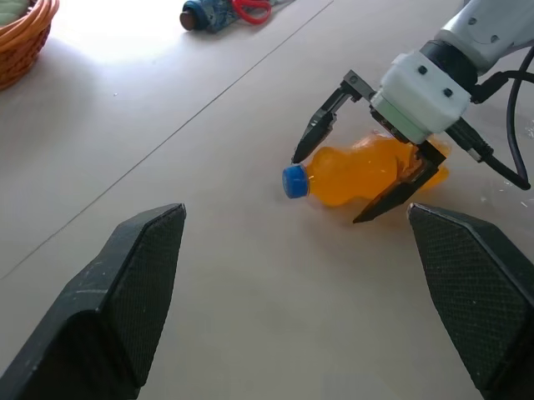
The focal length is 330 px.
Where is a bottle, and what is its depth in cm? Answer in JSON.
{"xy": [340, 175], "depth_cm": 27.5}
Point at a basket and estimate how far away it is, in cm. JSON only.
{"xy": [22, 37], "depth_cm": 37.0}
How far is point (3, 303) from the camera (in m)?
0.235
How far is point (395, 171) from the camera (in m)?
0.262
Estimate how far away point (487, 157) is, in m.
0.211
